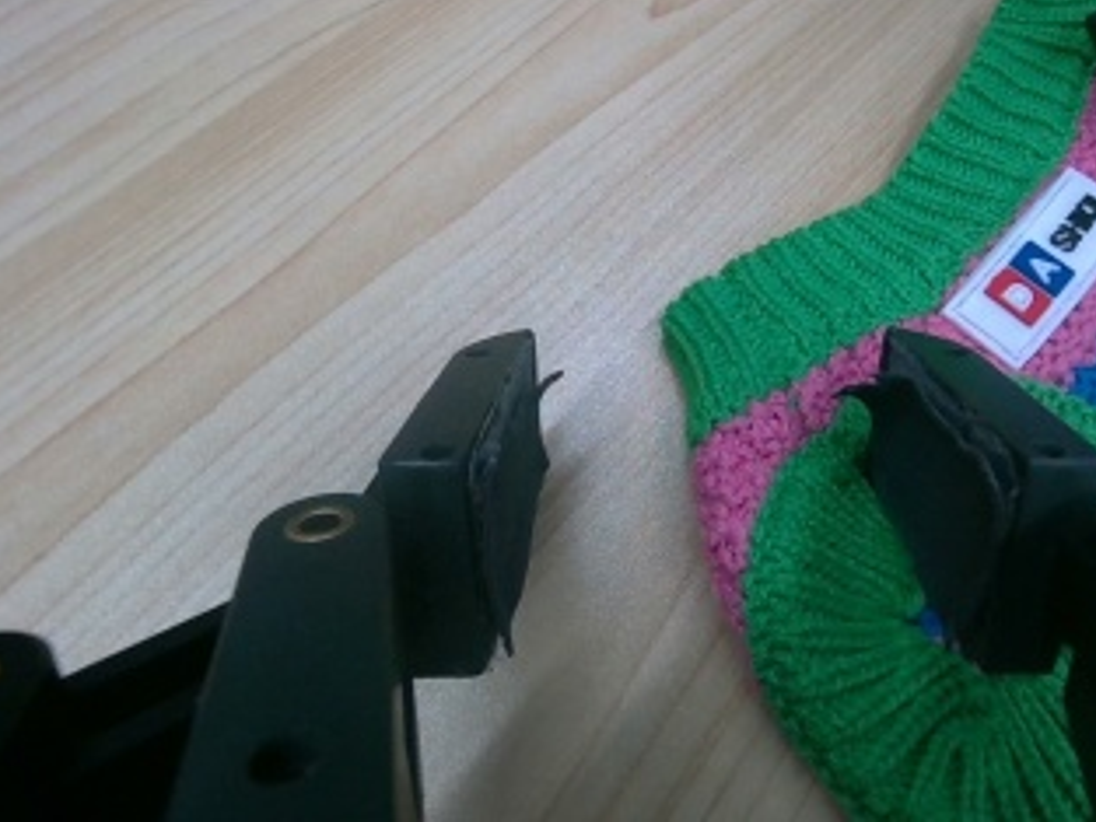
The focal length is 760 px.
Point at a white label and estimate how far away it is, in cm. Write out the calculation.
Pixel: (1027, 285)
Opposite edges: (1007, 235), (1080, 295)
Apparent size = √((1080 - 1007)² + (295 - 235)²) = 94 px
Actual size ≈ 1.4 cm
Depth = focal length × actual size / apparent size = 760 × 1.4 / 94 = 11.3 cm
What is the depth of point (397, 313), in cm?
12.0
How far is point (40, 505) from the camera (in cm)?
10.5
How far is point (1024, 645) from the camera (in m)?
0.073
